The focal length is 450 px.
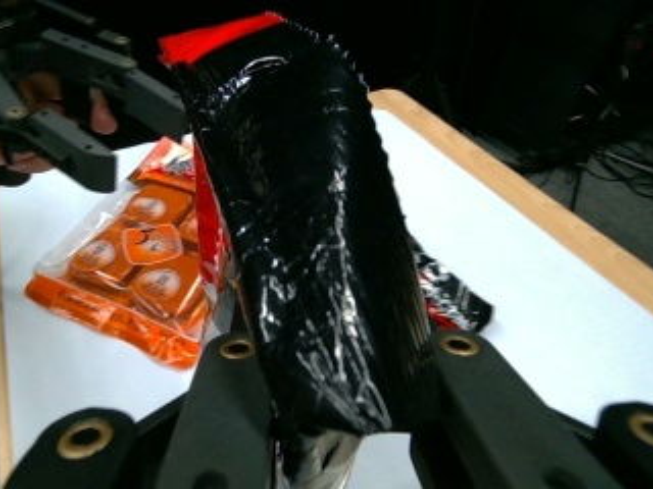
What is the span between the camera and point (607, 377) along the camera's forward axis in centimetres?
36.5

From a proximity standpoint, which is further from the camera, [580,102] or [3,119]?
[580,102]

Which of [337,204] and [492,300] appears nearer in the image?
[337,204]

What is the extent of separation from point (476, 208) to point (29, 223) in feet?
1.55

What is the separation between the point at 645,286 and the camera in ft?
1.46

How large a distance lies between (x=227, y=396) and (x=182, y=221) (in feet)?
1.26

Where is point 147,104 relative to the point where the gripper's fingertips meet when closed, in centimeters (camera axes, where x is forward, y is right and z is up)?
(11.5, -9.3, 8.1)

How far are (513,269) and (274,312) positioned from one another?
417 mm

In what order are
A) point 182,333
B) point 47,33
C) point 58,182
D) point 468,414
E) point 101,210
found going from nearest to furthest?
point 468,414
point 47,33
point 182,333
point 101,210
point 58,182

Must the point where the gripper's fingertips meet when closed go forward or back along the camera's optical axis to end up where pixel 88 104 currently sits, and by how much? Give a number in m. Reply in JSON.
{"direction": "forward", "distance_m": 0.127}

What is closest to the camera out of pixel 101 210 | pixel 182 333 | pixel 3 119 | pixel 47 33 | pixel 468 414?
pixel 468 414

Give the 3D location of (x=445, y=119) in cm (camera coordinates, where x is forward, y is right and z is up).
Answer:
(158.4, 41.0, 43.7)

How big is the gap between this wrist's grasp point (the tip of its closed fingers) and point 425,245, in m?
0.35

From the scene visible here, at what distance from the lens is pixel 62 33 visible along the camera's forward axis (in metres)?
0.22

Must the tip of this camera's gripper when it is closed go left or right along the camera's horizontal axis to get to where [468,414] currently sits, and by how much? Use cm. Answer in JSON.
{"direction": "right", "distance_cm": 2.2}

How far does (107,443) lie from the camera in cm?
5.6

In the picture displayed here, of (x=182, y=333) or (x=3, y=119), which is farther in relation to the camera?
(x=182, y=333)

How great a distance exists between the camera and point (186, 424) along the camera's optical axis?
59 millimetres

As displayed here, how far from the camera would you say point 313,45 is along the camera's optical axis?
0.278ft

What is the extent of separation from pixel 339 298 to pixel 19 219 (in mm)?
494

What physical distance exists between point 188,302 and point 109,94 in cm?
18.0

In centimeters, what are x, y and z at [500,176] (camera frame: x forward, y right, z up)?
(54.9, 20.6, 8.2)

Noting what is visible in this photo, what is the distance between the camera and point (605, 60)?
1.55m

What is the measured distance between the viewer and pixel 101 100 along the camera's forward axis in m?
0.24

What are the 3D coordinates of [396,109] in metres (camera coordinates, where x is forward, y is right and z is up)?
(0.651, 0.100, 0.196)

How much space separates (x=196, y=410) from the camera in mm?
62
